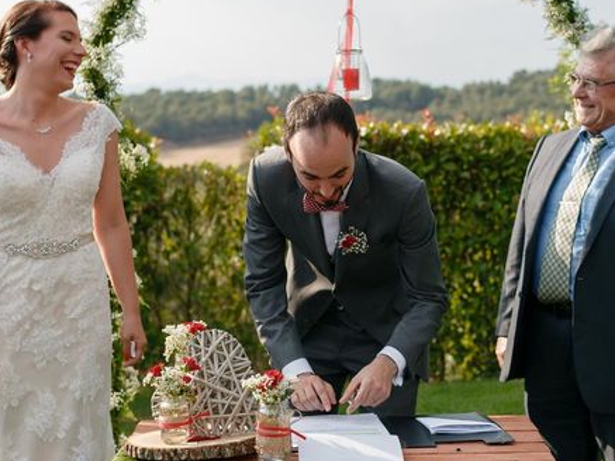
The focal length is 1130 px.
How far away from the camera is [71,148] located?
13.2 feet

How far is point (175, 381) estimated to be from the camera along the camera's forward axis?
3.39 metres

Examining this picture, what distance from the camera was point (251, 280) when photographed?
13.2 feet

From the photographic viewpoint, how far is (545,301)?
13.5 feet

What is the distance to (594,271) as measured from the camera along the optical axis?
154 inches

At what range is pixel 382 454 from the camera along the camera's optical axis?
330 centimetres

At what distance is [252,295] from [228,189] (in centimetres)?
463

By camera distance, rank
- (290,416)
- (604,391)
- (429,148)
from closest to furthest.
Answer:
(290,416) < (604,391) < (429,148)

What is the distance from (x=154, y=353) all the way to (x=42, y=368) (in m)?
4.54

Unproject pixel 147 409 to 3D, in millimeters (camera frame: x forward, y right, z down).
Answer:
(8046, -1132, 1268)

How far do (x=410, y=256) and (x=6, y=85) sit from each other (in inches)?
61.3

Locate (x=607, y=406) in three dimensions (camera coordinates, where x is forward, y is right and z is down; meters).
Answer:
(3.94, 1.06, 0.62)

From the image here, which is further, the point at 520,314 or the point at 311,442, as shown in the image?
the point at 520,314

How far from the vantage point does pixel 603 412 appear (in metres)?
3.96

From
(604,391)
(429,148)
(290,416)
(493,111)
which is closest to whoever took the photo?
(290,416)

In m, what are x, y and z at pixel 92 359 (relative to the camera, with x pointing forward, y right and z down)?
(4.13, -0.78, 0.47)

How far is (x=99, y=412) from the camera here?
4189mm

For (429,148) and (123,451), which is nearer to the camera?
(123,451)

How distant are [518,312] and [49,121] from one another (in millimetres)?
1820

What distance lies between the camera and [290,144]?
3.66 meters

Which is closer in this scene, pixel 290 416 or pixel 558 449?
pixel 290 416

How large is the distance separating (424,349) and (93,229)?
1280 mm

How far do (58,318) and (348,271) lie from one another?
41.0 inches
